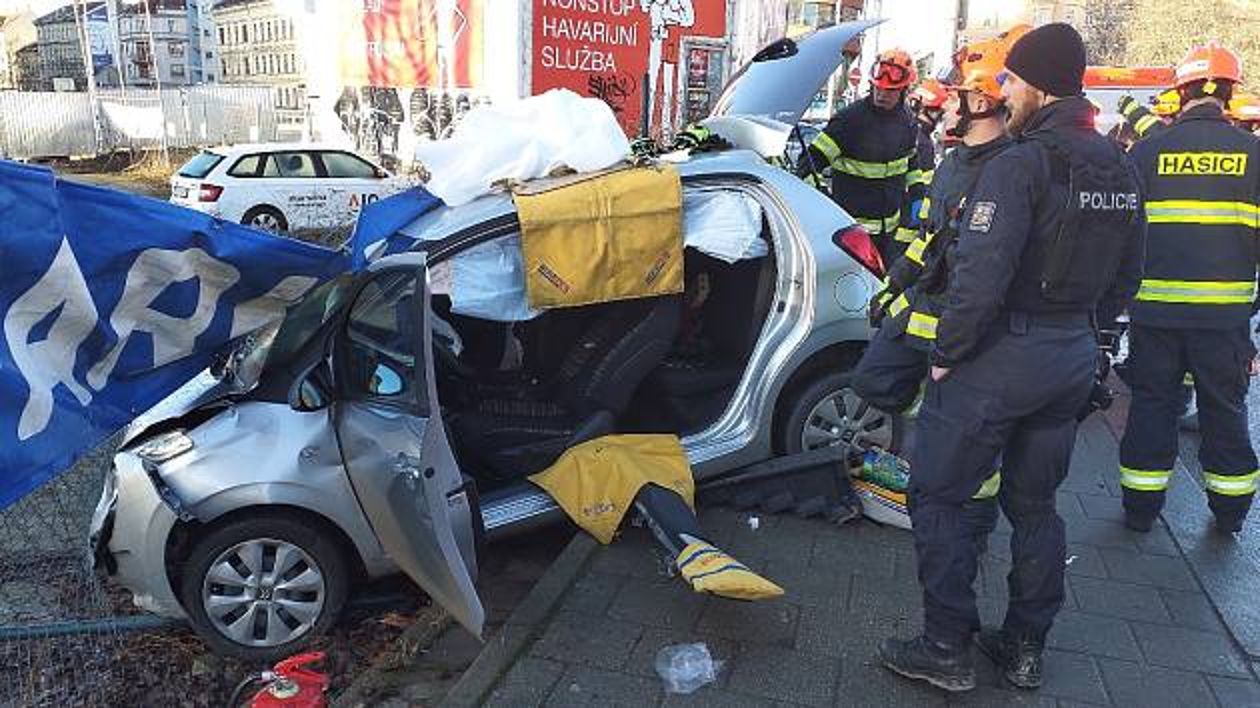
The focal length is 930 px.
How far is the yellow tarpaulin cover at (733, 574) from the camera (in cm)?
313.3
